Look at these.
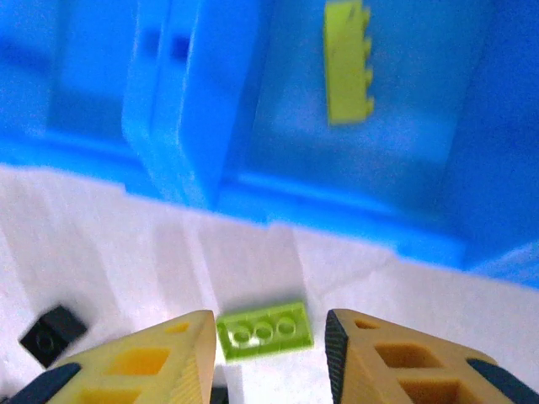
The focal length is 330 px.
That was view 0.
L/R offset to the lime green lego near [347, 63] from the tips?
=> Right: 4.2 centimetres.
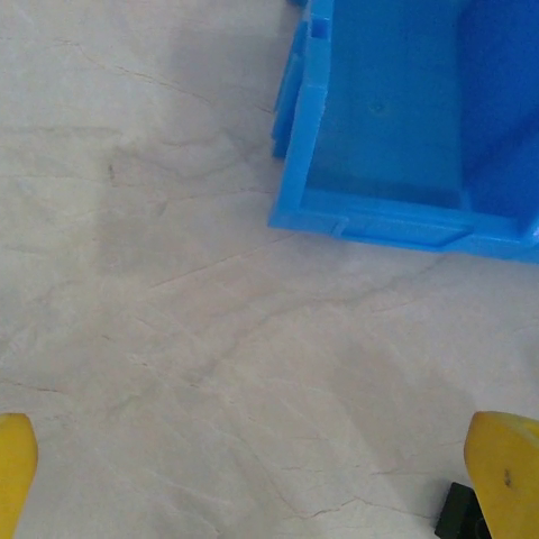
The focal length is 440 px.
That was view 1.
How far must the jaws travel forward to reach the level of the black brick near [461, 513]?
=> 8.9 centimetres.
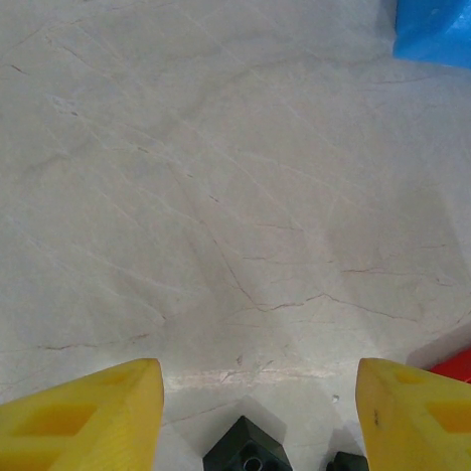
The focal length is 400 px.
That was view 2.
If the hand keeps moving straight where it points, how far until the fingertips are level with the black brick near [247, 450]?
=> 5.5 centimetres.
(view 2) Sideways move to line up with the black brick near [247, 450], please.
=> Left: 0.5 centimetres.
